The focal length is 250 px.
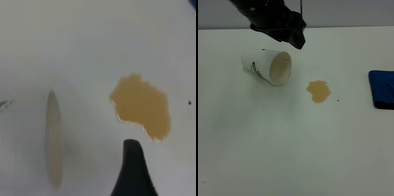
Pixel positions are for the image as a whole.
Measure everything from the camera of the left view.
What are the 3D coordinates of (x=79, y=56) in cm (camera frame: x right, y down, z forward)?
(-2.4, -5.3, 32.0)

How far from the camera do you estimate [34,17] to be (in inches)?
12.76

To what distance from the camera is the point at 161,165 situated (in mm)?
302

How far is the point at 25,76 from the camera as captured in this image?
30.8 cm

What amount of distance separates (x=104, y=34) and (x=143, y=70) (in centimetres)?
7.0

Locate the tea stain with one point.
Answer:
(142,107)

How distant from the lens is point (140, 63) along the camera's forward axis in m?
0.327

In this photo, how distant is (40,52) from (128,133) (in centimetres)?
15.0

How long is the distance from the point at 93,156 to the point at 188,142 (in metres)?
0.118

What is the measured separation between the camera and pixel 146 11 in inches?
13.55

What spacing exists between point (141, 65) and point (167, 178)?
142mm

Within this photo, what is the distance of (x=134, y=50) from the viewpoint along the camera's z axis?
1.082ft

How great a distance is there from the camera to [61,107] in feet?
0.998

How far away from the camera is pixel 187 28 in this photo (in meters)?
0.343

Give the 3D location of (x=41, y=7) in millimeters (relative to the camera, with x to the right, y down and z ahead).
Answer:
(-74, -118, 328)

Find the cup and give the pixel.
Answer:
[10, 143]
